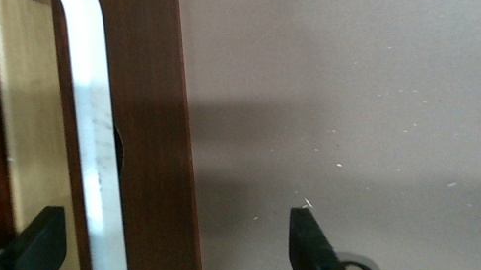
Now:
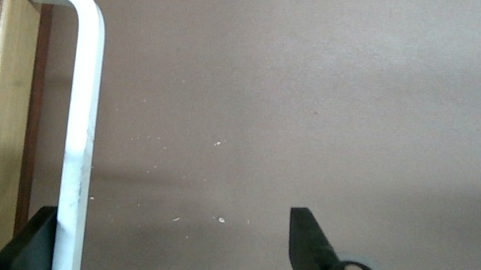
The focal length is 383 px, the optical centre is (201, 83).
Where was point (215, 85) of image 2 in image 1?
out of view
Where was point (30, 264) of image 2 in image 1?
on the gripper
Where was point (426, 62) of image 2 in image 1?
out of view
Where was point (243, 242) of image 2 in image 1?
out of view
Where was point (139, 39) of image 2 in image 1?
out of view
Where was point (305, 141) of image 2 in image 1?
out of view
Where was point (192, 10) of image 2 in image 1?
out of view
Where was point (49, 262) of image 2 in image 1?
on the gripper
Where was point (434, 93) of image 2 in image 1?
out of view
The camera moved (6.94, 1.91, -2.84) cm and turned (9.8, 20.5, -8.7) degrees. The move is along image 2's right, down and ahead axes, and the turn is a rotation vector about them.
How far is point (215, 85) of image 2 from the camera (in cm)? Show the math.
In image 1: out of view, so can't triangulate
Estimated depth ≈ 28.8 cm
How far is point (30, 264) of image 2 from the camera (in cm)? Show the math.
In image 1: it moves with the camera, so can't triangulate
Estimated depth ≈ 12.1 cm
